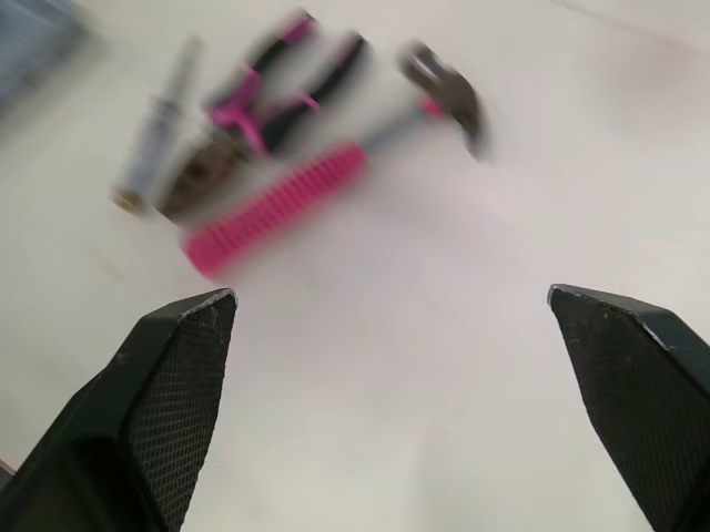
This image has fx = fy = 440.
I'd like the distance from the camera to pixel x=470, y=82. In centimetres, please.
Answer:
26.1
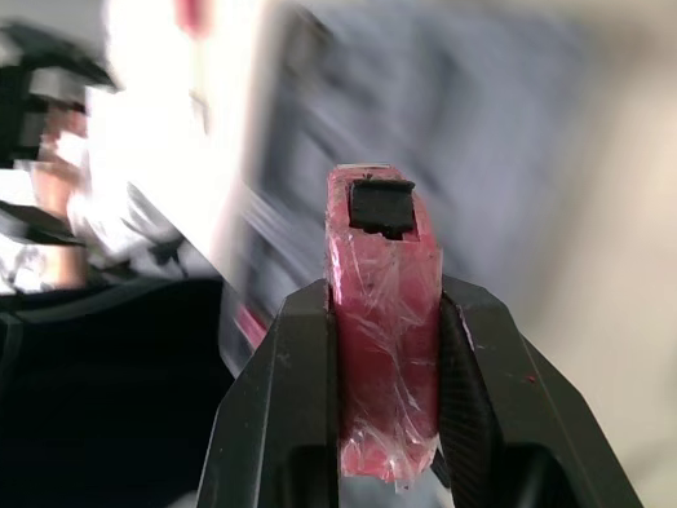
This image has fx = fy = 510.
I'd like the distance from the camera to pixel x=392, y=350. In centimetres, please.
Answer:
7.8
